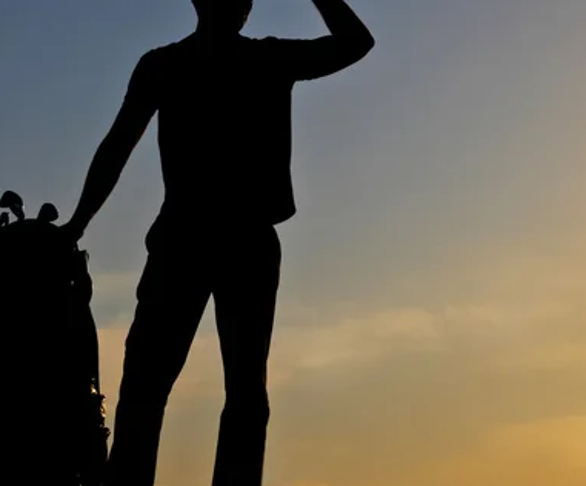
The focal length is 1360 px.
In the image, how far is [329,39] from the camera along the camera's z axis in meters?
7.84

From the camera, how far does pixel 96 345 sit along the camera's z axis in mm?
8283

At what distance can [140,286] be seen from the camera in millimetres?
7967

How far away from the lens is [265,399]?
803 centimetres
